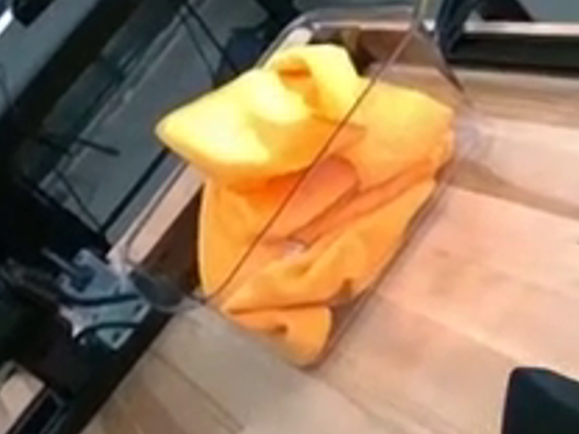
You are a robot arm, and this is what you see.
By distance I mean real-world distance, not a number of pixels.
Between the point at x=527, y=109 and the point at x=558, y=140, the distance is 4.5 cm.
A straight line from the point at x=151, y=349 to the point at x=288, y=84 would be 27.1 cm long.
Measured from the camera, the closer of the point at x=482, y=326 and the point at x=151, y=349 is the point at x=482, y=326.
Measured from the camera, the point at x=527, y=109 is 63.0 cm away.
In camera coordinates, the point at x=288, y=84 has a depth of 60.5 cm.
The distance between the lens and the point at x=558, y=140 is 59.4 cm.
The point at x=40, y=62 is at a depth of 104.8 cm.
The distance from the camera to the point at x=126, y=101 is 351.3 cm.
